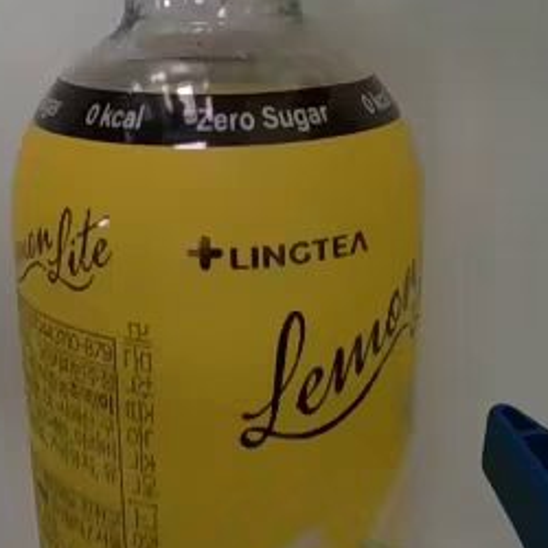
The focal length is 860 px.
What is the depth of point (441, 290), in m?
0.17
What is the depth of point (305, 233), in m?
0.11
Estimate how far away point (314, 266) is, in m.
0.11
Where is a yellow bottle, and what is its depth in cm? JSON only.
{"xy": [222, 452], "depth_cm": 11.3}
